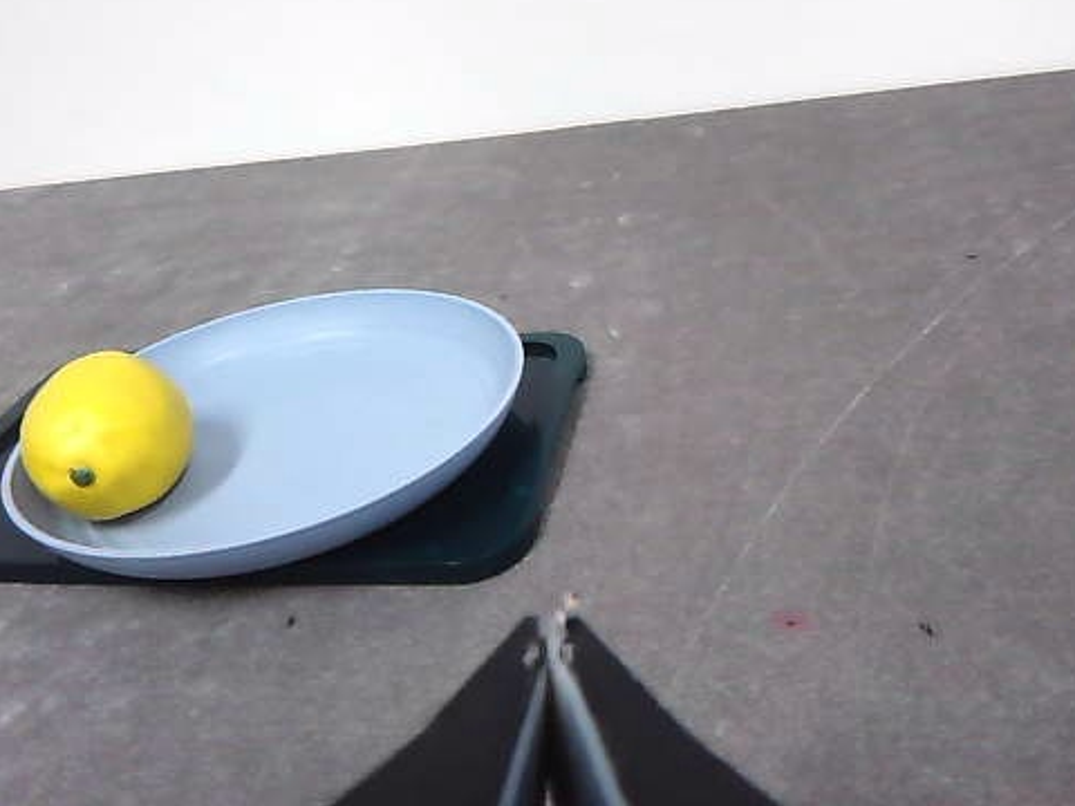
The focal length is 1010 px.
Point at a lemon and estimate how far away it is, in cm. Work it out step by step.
Location: (108, 428)
Endpoints: (46, 496), (166, 376)
Size in the image = sqrt((166 - 46)^2 + (496 - 376)^2) = 170 px
Physical size: about 6.0 cm
Distance = focal length * physical size / size in the image = 1010 * 6.0 / 170 = 35.6 cm
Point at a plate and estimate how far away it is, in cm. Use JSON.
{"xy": [341, 406], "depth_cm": 42.2}
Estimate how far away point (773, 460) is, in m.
0.36
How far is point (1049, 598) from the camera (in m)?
0.29
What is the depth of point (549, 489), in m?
0.37
